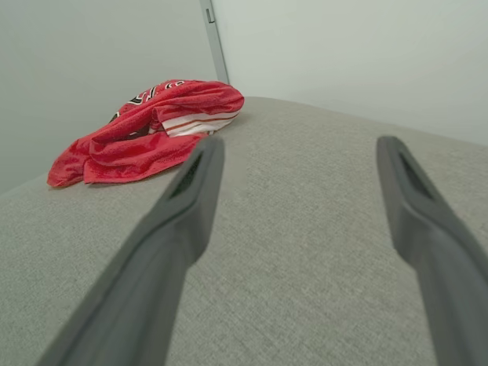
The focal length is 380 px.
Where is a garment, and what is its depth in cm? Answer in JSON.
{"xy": [148, 137], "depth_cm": 46.4}
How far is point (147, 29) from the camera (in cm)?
87.2
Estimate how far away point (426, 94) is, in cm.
64.5
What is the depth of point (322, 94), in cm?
81.6
